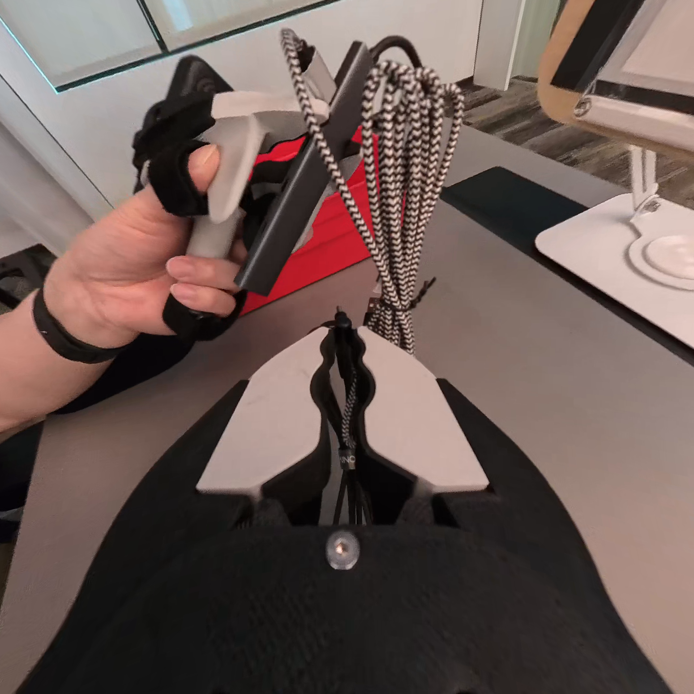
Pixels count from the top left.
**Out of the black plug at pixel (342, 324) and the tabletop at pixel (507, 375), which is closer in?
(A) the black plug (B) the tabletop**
(A) the black plug

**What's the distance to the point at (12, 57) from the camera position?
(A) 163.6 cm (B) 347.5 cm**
(A) 163.6 cm

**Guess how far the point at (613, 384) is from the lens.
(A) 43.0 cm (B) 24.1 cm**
(B) 24.1 cm

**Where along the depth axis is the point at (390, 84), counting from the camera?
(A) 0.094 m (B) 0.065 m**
(A) 0.094 m

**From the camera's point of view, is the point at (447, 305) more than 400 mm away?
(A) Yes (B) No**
(B) No

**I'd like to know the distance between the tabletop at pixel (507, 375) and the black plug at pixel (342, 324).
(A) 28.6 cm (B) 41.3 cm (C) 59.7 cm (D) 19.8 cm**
(D) 19.8 cm

